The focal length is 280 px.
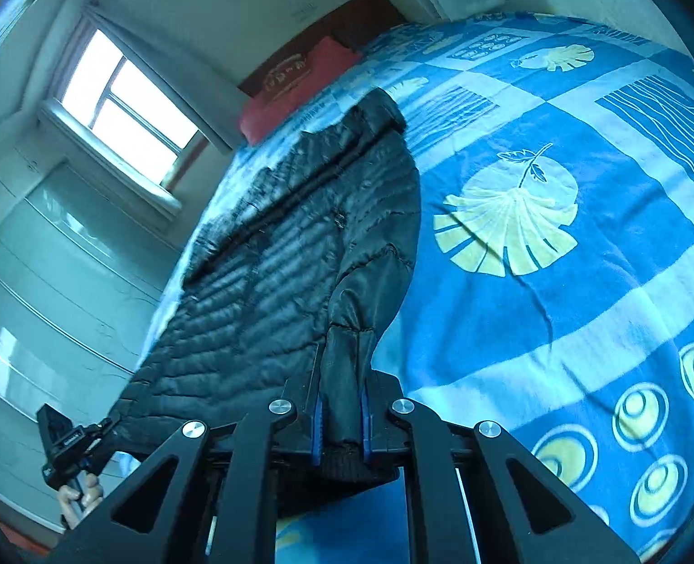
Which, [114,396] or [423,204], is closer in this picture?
[423,204]

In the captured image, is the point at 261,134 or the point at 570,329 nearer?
the point at 570,329

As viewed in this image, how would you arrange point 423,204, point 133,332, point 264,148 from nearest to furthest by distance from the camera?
point 423,204
point 264,148
point 133,332

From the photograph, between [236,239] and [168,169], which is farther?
[168,169]

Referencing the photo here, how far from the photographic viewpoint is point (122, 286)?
1.830 meters

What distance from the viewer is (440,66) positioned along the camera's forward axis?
418 mm

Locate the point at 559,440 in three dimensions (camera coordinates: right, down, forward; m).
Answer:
(0.096, 0.070, 0.084)

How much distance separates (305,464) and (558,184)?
22.4 centimetres

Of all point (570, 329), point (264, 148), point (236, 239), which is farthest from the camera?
point (264, 148)

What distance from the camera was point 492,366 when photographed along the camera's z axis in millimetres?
127

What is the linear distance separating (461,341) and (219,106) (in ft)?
6.714

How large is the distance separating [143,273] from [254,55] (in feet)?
6.606

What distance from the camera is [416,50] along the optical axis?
62.3 centimetres

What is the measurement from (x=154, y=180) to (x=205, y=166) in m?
0.646

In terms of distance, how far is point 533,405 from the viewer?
10.2 centimetres

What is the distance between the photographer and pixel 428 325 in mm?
167

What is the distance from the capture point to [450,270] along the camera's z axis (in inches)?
7.03

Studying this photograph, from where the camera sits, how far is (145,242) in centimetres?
215.9

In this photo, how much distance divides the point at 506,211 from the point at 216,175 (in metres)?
2.261

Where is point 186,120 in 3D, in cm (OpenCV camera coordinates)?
(-129.0, -131.1, 172.5)

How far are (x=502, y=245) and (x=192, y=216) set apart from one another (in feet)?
8.465

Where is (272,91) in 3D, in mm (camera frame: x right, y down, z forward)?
(-414, -1074, 1279)

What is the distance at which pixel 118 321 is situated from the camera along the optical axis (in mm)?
1699
